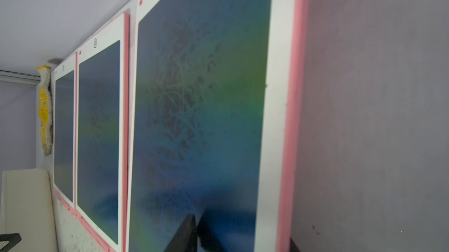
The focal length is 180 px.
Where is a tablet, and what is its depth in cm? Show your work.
Location: (103, 53)
Edges: (100, 245), (103, 28)
Apparent size = √((103 − 100)² + (245 − 28)²) = 217 px
Physical size ≈ 27.8 cm
Depth = focal length × physical size / apparent size = 180 × 27.8 / 217 = 23.1 cm
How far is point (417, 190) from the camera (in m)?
0.07
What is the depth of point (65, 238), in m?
0.38
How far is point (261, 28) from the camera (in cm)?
6.8
